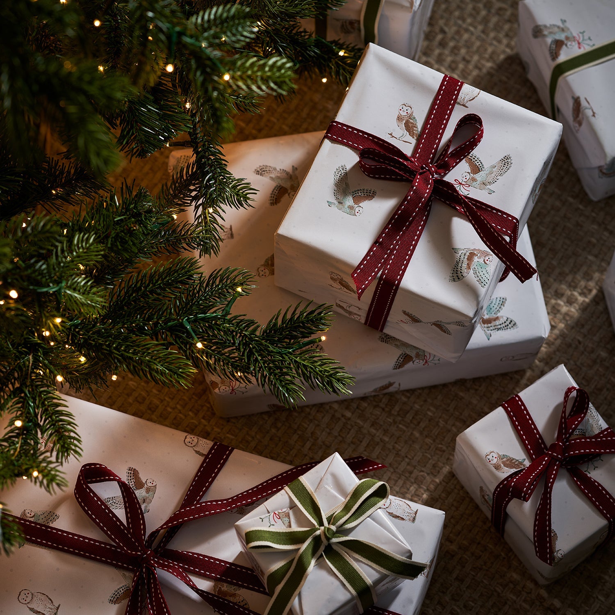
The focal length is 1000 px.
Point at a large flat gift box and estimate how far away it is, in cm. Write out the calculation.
Pixel: (347, 335)
Endpoints: (169, 166), (520, 369)
Apparent span = sqrt((520 - 169)^2 + (369 - 166)^2) = 405 px
Physical span: about 35.5 cm
Depth = focal length * physical span / apparent span = 1000 * 35.5 / 405 = 87.7 cm
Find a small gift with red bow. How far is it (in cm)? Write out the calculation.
Pixel: (414, 203)
Endpoints: (360, 319), (468, 85)
Apparent span = sqrt((468 - 360)^2 + (319 - 85)^2) = 258 px
Physical span: about 20.2 cm
Depth = focal length * physical span / apparent span = 1000 * 20.2 / 258 = 78.3 cm
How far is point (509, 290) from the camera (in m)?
0.88
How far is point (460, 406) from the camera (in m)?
0.93
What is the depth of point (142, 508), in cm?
79.4
